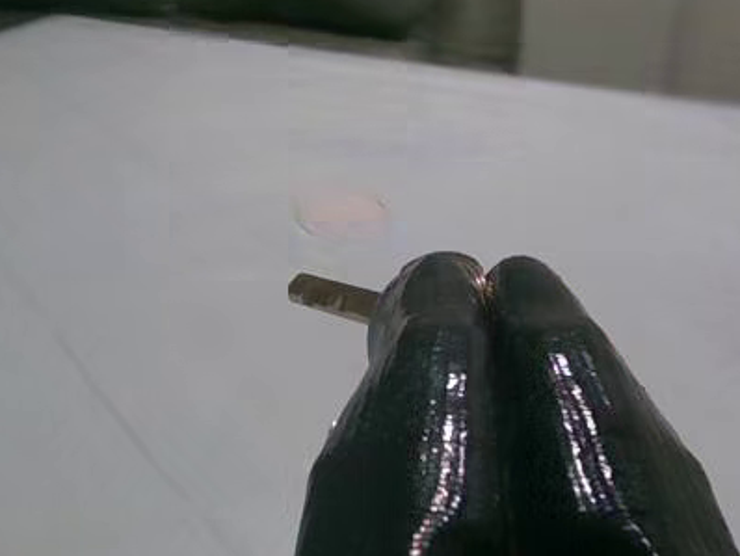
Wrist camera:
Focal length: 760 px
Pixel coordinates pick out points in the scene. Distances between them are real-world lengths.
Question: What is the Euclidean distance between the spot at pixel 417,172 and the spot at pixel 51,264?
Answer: About 0.233 m apart.

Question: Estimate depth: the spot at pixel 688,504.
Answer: It's roughly 0.061 m from the lens.

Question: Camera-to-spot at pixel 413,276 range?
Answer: Roughly 0.098 m from the viewpoint.

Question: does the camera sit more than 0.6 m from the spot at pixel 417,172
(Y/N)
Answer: N

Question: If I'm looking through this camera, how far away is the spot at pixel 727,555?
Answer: 0.061 m.

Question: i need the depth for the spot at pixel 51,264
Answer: Close to 0.345 m.

